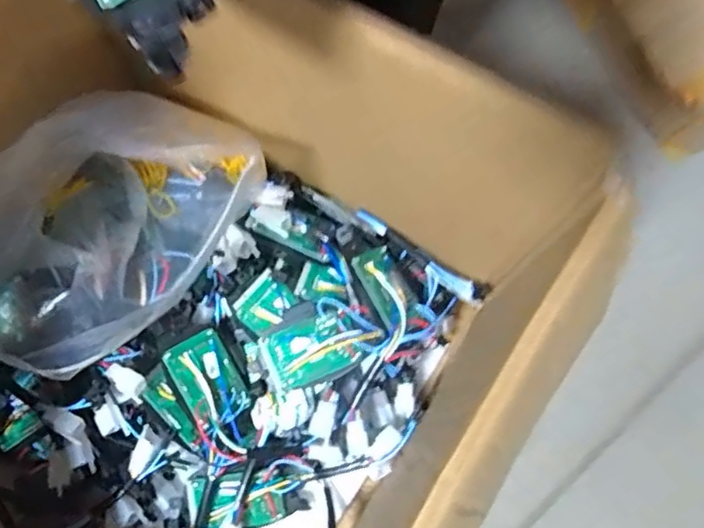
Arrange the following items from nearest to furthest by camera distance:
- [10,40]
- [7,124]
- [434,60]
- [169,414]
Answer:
[434,60], [10,40], [7,124], [169,414]

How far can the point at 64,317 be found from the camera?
51.9cm

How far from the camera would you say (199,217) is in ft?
1.846

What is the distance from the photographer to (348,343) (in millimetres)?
535

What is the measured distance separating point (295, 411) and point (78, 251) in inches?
9.10

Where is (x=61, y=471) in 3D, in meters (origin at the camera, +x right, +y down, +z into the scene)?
(-0.253, 0.181, 0.538)

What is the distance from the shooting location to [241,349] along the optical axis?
56.5 cm

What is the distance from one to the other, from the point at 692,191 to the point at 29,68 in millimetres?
813

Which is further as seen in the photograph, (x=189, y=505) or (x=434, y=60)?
(x=189, y=505)

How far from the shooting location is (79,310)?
525 millimetres

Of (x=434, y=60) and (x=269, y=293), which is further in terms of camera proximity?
(x=269, y=293)

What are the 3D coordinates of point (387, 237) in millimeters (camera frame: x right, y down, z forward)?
(33, -24, 564)

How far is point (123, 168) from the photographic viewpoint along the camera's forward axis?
0.565m

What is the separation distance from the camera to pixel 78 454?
51.2 centimetres

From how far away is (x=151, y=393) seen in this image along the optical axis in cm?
52.9

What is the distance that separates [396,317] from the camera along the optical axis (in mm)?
522

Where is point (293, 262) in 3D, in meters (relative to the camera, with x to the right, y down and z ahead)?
(-0.054, -0.002, 0.572)

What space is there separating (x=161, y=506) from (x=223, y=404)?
113mm

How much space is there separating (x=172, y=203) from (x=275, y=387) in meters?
0.190

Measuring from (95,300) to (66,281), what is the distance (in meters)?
0.030

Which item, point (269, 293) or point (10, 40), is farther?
point (269, 293)

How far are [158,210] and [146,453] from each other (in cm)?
21.2

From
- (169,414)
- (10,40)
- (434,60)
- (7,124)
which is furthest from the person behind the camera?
(169,414)
